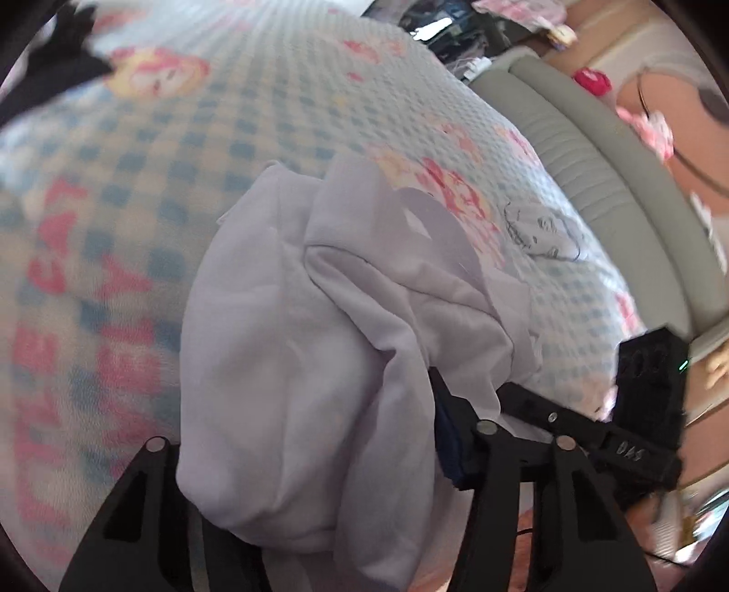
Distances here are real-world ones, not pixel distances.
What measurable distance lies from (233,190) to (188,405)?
10.3cm

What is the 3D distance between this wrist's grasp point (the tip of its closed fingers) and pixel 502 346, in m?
0.081

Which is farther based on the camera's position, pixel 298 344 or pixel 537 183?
pixel 537 183

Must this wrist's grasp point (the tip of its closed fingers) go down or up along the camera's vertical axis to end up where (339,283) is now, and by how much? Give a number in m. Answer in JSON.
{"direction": "up", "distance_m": 0.042}

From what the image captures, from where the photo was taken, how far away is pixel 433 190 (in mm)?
266

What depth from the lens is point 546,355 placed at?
0.704 feet

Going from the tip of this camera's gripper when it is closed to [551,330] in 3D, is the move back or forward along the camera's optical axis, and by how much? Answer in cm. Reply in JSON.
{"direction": "forward", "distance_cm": 10.6}

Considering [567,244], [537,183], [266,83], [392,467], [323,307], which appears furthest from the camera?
[537,183]

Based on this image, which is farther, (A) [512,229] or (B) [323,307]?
(A) [512,229]

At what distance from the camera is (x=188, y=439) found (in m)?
0.063

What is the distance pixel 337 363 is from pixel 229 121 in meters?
0.168

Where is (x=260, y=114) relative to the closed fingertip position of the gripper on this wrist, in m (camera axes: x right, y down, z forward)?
(-0.073, -0.176, 0.036)

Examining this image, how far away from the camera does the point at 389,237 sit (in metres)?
0.114

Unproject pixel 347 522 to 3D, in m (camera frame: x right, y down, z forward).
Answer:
(-0.003, 0.071, 0.071)

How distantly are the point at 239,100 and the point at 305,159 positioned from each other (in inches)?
3.49

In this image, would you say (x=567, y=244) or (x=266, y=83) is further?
(x=567, y=244)

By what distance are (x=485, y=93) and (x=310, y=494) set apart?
1.521 meters

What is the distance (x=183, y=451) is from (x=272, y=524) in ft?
0.113

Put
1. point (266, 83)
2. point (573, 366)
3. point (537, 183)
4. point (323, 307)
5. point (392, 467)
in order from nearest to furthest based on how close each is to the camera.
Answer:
point (392, 467) → point (323, 307) → point (266, 83) → point (573, 366) → point (537, 183)

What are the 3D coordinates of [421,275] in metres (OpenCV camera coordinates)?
(0.027, -0.011, 0.117)

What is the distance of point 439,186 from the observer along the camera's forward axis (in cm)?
28.6

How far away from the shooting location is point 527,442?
0.228 ft

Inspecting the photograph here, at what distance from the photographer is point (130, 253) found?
8.2 cm

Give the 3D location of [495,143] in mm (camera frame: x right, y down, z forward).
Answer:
(334, -388, 543)

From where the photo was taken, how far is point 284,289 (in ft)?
0.298

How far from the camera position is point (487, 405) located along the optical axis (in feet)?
0.416
